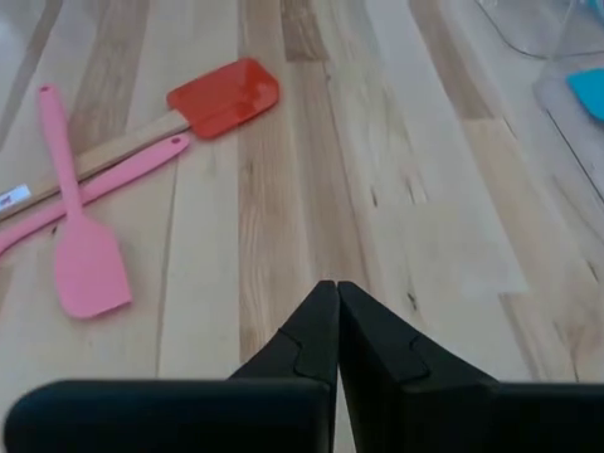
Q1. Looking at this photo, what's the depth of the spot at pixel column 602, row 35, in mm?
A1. 394 mm

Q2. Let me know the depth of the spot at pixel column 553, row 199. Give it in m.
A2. 0.286 m

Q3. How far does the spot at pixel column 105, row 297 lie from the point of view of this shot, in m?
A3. 0.235 m

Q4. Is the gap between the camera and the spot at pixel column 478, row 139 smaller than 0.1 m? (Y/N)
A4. N

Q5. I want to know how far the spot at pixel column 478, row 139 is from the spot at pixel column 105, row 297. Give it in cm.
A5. 28.5 cm

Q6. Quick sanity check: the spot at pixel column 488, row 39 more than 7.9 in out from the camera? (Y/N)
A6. Y

